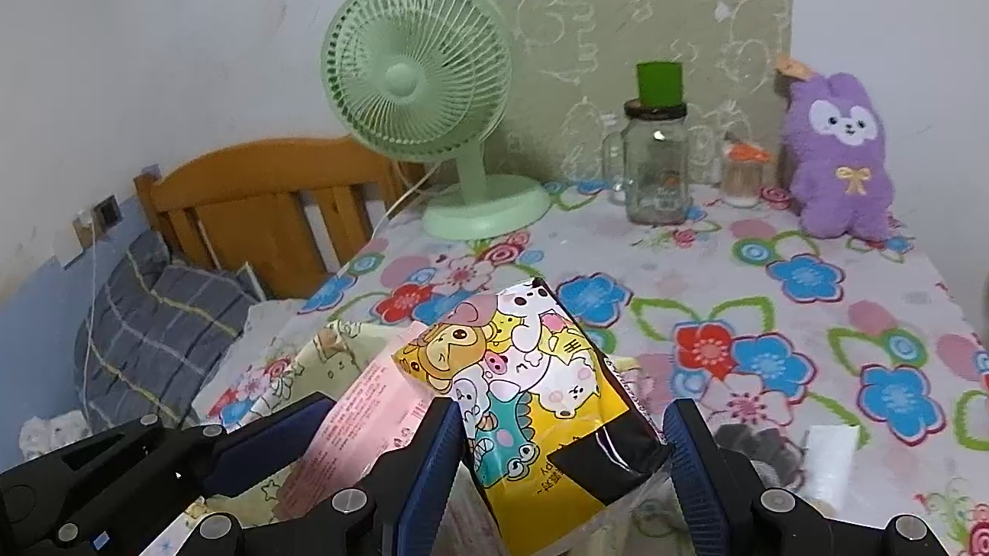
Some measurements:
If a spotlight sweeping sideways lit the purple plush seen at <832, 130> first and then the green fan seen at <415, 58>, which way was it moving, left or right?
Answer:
Left
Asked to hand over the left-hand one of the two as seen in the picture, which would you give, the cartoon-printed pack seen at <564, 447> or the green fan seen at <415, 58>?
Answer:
The green fan
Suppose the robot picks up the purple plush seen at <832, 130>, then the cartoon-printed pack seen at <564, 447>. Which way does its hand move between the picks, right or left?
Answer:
Left
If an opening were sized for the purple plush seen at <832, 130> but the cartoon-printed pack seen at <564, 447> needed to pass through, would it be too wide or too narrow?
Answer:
Too wide
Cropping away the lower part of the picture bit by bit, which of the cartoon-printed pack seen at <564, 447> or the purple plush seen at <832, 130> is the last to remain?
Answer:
The purple plush
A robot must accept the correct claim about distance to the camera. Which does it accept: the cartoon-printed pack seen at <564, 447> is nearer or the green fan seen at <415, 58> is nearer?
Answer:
The cartoon-printed pack is nearer
